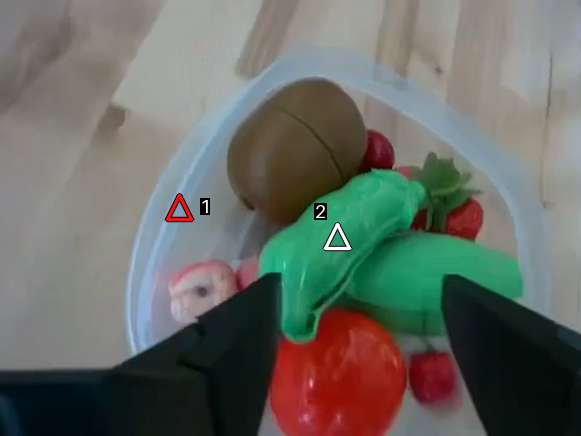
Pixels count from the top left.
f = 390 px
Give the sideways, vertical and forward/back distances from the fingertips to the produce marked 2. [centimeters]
Left: 0.7 centimeters, then up: 0.7 centimeters, then forward: 2.4 centimeters

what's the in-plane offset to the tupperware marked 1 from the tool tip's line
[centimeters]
Left: 7.6 centimeters, then up: 0.3 centimeters

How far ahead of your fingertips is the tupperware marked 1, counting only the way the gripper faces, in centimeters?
About 6.8 centimeters

